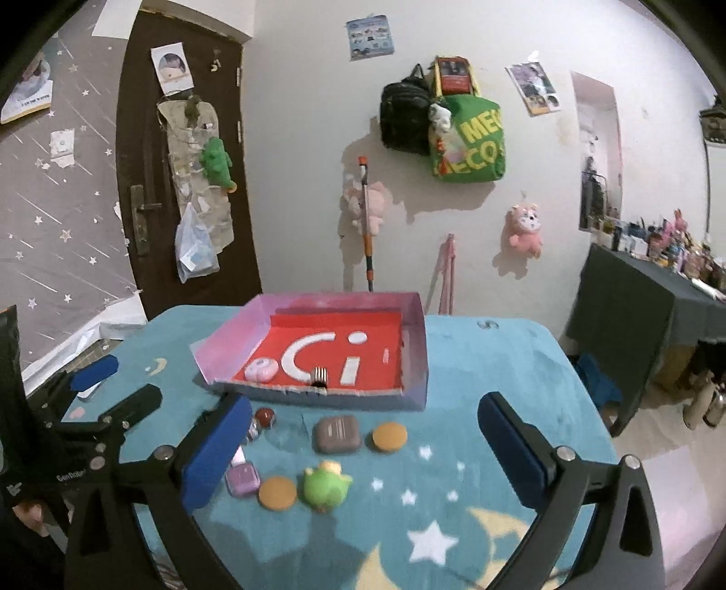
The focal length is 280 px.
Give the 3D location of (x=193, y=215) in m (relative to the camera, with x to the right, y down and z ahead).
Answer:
(-0.699, -0.404, 0.930)

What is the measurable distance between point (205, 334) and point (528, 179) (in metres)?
1.392

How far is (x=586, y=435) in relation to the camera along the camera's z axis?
0.235 metres

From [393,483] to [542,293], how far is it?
139.0 cm

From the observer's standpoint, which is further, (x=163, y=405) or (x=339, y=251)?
(x=339, y=251)

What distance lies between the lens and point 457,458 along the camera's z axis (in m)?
0.255

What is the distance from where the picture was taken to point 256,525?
19.3 cm

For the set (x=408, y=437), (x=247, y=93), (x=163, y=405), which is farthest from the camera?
(x=247, y=93)

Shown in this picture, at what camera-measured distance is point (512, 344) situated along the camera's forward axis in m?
0.437

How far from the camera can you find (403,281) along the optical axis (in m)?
1.403

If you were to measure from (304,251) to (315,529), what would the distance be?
4.565ft

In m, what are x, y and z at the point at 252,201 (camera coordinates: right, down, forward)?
(-0.622, -0.630, 1.375)

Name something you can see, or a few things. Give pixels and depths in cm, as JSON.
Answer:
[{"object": "green toy", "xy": [326, 486], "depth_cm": 21.1}, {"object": "brown case", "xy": [337, 434], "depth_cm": 28.1}]

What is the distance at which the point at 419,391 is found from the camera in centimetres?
30.8

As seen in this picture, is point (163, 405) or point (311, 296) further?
point (311, 296)

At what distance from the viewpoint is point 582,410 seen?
273 mm

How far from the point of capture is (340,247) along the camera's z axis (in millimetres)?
1397

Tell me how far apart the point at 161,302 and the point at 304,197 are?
85.2 cm
